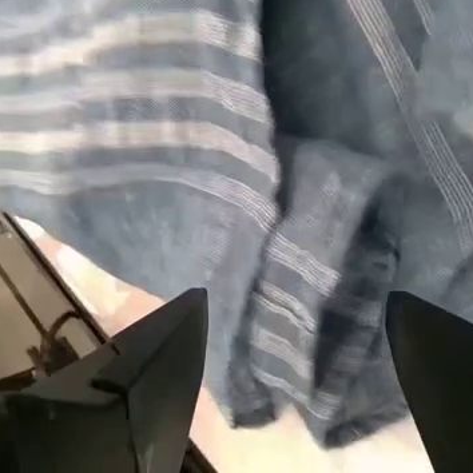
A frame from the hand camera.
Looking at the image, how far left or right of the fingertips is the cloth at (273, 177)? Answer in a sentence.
Relative to the jaws, the side-to-side position of the cloth at (273, 177) is 6 mm left.
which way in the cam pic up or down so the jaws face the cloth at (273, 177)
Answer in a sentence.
To be aimed dead at the cloth at (273, 177), I should move in my camera view up.
